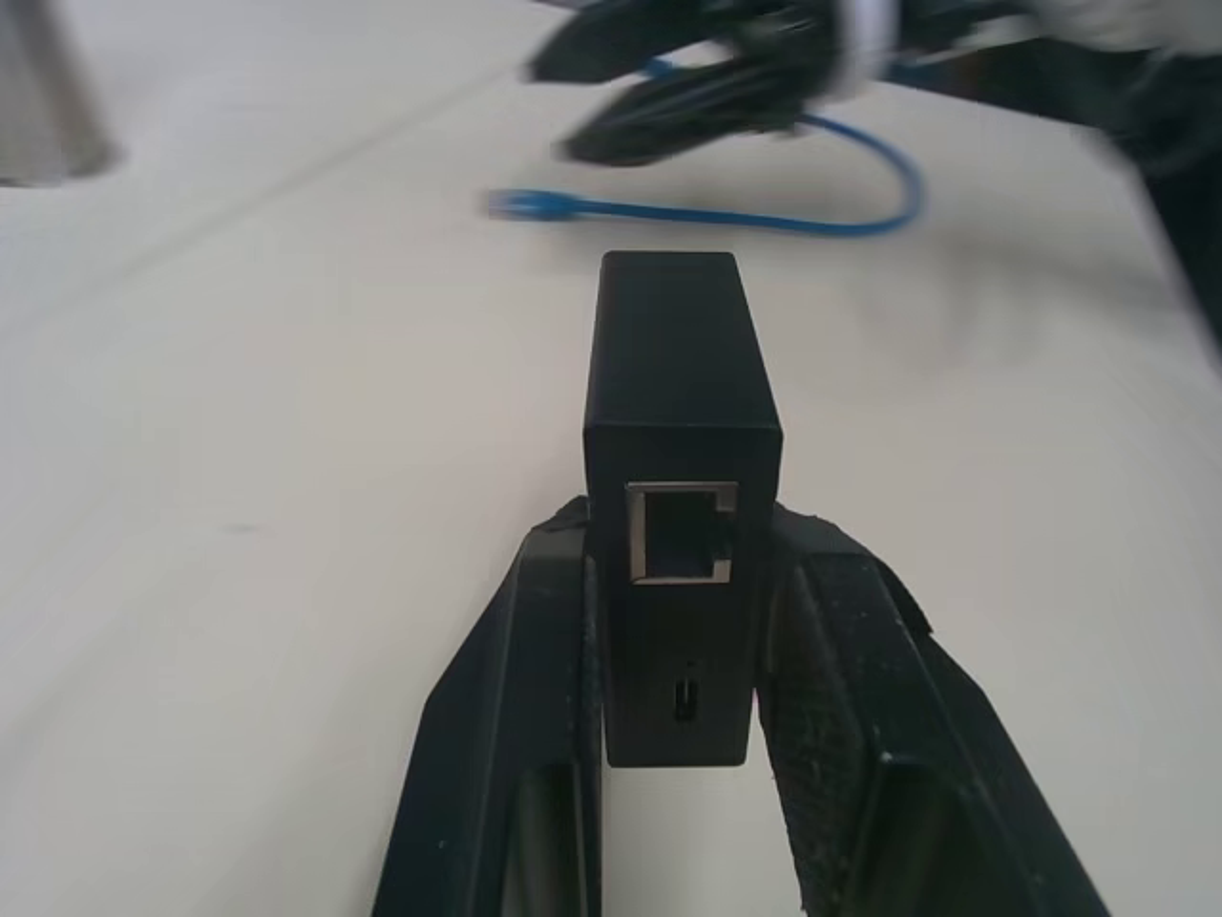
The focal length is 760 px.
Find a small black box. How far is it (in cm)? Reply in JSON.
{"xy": [680, 411], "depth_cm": 7.6}
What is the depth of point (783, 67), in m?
0.237
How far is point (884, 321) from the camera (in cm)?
28.8
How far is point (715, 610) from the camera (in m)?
0.083
